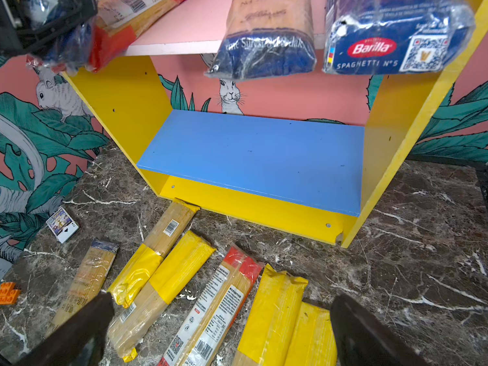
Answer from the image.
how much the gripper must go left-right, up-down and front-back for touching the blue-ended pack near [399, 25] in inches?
Right by 4.0 in, up by 4.2 in, forward by 3.5 in.
